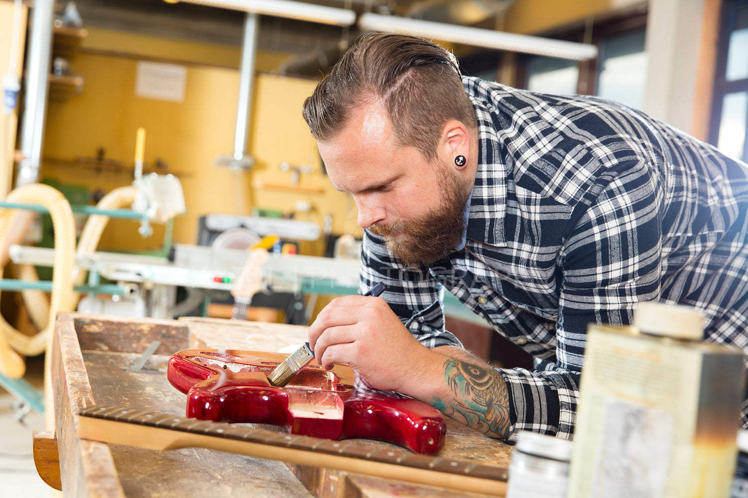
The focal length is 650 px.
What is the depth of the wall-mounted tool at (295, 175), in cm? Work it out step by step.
Opposite edges: (279, 166), (314, 170)
Physical size across the view ≈ 29.2 cm
Apparent size = sqrt((314 - 279)^2 + (170 - 166)^2) = 35 px
Depth = focal length * physical size / apparent size = 650 * 29.2 / 35 = 542.3 cm
